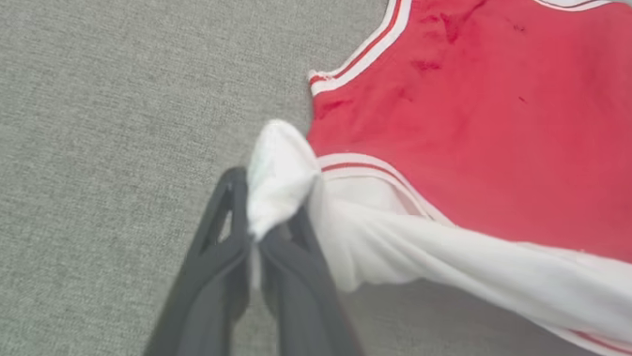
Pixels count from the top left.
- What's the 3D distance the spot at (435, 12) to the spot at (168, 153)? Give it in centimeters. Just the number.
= 20.3
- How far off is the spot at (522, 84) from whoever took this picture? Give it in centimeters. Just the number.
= 29.4
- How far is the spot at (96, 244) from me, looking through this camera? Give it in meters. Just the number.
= 0.171
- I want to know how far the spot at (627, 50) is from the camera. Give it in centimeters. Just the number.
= 33.4
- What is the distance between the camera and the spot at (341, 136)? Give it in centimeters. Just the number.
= 22.1
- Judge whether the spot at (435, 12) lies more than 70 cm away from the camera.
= no
